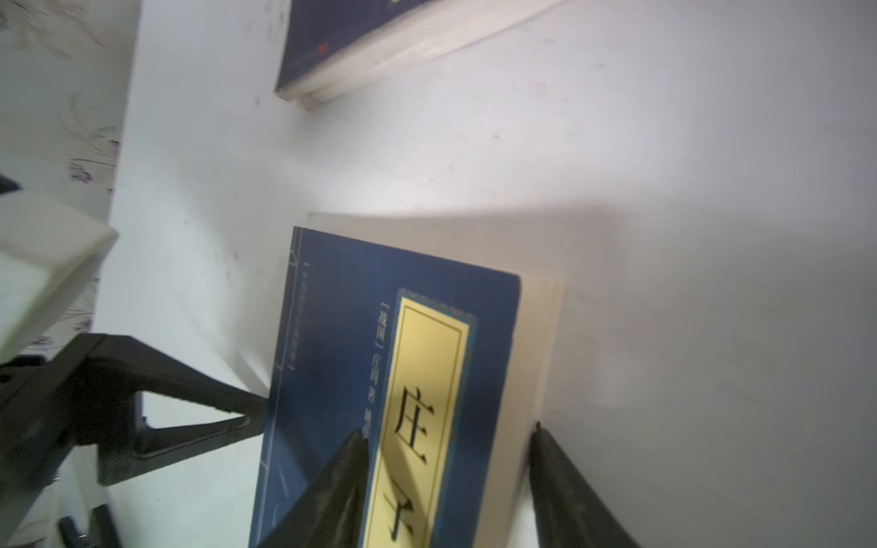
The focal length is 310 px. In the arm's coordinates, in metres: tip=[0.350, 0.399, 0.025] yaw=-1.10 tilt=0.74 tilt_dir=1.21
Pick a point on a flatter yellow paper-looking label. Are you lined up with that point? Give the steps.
Flatter yellow paper-looking label: at (430, 334)
Spot straight below the gripper: (439, 448)
Offset right in the picture ≈ 0.002 m
Offset up in the picture ≈ 0.034 m
Picture right, in the arm's axes = (cos(yaw), sin(yaw)) = (cos(-1.10), sin(-1.10)) = (0.454, -0.891)
Picture up, in the arm's axes = (-sin(yaw), cos(yaw)) = (0.891, 0.454)
Move = offset right * picture right + offset up * picture up = 0.002 * (0.454, -0.891) + 0.034 * (0.891, 0.454) = (0.031, 0.014) m
Target = tip + move = (0.350, 0.399) + (0.031, 0.014) = (0.381, 0.413) m
Distance to move = sqrt(0.031^2 + 0.014^2) = 0.034 m
Lined up (within 0.02 m)? 0.034 >= 0.02, so no
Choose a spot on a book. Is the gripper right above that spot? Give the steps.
Book: at (351, 42)
Spot straight below the gripper: (439, 448)
Offset right in the picture ≈ -0.044 m
Offset up in the picture ≈ 0.140 m
Picture right, in the arm's axes = (cos(yaw), sin(yaw)) = (cos(-1.10), sin(-1.10)) = (0.454, -0.891)
Picture up, in the arm's axes = (-sin(yaw), cos(yaw)) = (0.891, 0.454)
Move = offset right * picture right + offset up * picture up = -0.044 * (0.454, -0.891) + 0.140 * (0.891, 0.454) = (0.105, 0.103) m
Target = tip + move = (0.350, 0.399) + (0.105, 0.103) = (0.455, 0.502) m
Distance to move = sqrt(0.105^2 + 0.103^2) = 0.147 m
Lined up (within 0.02 m)? 0.147 >= 0.02, so no
